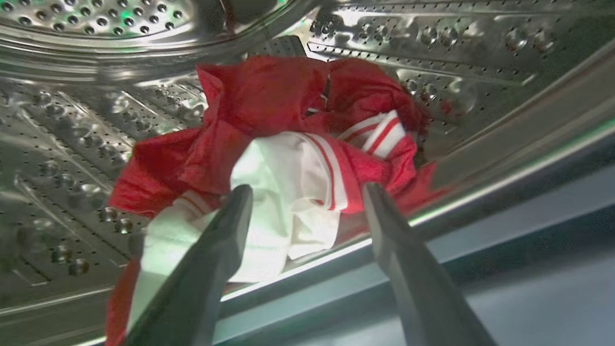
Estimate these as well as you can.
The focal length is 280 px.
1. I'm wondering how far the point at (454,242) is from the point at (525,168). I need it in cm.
approx. 4.0 cm
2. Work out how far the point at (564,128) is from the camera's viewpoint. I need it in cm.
approx. 10.1 cm
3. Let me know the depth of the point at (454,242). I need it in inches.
approx. 4.7 in
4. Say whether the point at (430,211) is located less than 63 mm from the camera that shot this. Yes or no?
no
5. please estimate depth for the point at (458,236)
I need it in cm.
approx. 11.9 cm
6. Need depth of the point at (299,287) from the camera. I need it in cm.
approx. 14.1 cm
